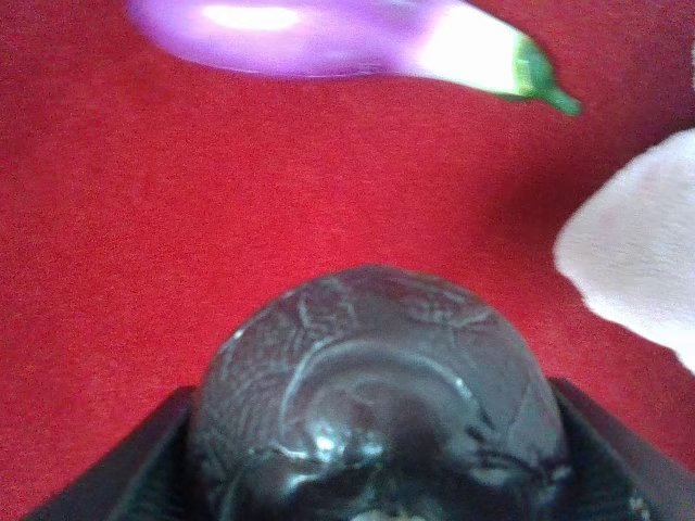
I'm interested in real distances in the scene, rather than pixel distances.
Question: Find the distance between the spot at x=468, y=320 and the spot at x=105, y=137. Reply in plain English.
Answer: 0.285 meters or so.

Question: From the camera, how far is the red cloth table seen at x=164, y=217? Reply in plain English.
Answer: The red cloth table seen at x=164, y=217 sits about 0.332 meters away.

Question: The spot at x=122, y=198 is how far from the dark brown-grey mottled ball seen at x=375, y=392? Reply in plain English.
Answer: 0.278 meters

